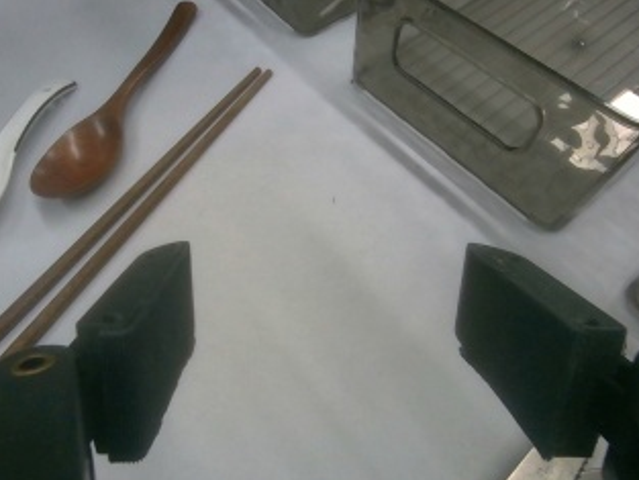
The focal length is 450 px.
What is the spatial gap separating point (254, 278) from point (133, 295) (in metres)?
0.143

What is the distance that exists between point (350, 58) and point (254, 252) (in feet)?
0.498

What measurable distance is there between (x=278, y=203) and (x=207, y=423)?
0.375ft

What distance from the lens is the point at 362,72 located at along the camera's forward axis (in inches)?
10.50

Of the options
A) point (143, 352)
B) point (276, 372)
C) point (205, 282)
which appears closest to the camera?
point (143, 352)

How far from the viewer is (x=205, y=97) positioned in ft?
0.904

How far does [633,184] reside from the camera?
244 mm

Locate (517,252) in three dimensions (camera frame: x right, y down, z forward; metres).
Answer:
(0.096, 0.006, 0.225)

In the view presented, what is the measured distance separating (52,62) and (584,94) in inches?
12.36

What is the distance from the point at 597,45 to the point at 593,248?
0.149m

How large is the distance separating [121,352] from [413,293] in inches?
6.60

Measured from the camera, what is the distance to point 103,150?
239mm

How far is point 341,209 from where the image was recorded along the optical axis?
0.774 feet

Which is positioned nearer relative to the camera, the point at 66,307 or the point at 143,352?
the point at 143,352

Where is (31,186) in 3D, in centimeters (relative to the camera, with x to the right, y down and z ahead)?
(-15.2, -2.8, 22.3)

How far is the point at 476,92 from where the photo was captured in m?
0.270

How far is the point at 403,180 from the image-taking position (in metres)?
0.245

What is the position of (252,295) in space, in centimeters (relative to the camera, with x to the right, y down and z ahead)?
(-3.3, 2.7, 21.2)

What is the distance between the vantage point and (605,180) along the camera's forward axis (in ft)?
0.639

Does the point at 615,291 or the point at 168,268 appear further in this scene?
the point at 615,291

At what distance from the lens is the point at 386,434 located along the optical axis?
7.24 inches

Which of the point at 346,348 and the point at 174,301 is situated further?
the point at 346,348

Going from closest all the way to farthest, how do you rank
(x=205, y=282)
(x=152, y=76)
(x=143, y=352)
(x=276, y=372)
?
(x=143, y=352)
(x=276, y=372)
(x=205, y=282)
(x=152, y=76)
